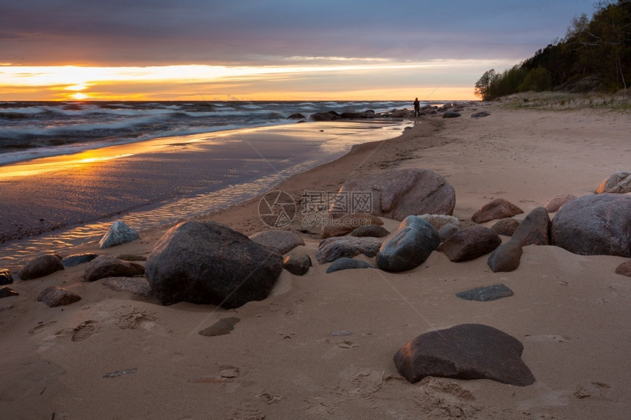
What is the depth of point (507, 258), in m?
3.66
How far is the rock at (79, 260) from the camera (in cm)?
459.0
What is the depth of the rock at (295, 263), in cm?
396.9
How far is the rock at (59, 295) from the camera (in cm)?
352.0
